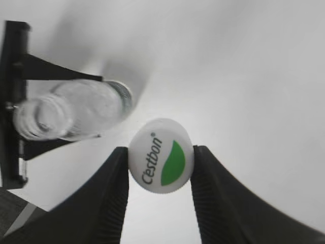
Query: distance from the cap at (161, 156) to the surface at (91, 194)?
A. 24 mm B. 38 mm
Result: B
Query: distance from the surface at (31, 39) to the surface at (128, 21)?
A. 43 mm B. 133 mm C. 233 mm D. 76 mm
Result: B
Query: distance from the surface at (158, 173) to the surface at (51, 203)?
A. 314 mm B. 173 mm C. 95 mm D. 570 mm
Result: A
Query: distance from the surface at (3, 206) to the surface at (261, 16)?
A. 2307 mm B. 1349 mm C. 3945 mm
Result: B
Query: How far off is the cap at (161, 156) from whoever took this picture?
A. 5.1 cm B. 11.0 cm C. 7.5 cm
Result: B
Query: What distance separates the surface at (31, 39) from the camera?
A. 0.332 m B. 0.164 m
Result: A
